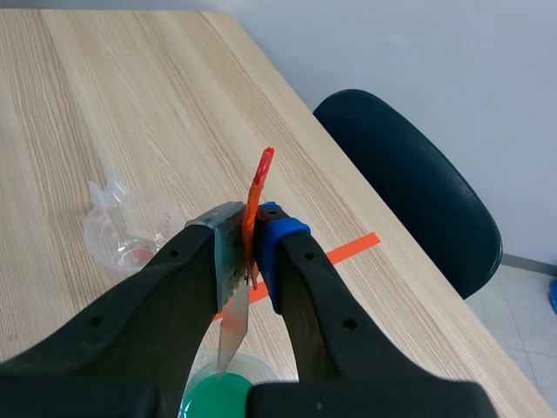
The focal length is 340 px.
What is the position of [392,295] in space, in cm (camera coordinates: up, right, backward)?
(-12.6, 15.6, -48.3)

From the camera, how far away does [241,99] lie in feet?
2.097

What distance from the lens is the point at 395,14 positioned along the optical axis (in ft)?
2.581

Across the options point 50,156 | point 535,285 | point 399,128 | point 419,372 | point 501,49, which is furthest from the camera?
point 535,285

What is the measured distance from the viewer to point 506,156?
1091 millimetres

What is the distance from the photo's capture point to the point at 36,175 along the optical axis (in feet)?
1.426

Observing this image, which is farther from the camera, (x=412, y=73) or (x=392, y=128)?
(x=412, y=73)

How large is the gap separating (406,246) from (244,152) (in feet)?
0.999

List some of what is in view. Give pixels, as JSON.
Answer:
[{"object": "strip", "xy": [232, 300]}, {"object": "green beaker", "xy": [218, 394]}]

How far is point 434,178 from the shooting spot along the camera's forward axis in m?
0.577

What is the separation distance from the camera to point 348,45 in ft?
2.781

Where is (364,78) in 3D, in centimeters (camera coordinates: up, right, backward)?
(34.6, 21.7, -91.4)

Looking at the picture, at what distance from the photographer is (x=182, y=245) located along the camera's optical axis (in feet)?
0.306

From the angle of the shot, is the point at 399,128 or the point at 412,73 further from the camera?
the point at 412,73

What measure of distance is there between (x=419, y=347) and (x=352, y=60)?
2.330 feet

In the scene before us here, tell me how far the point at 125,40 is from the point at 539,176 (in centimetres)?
129.9

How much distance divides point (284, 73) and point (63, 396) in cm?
94.9

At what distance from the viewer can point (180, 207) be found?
0.469m
